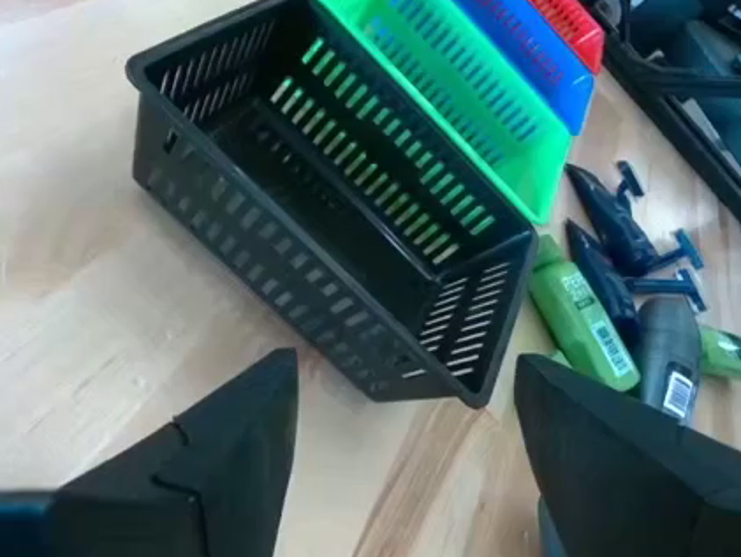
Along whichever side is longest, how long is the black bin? 16.0cm.
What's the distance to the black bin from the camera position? 27.9cm.
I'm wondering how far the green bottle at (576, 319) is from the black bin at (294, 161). 17.4cm.
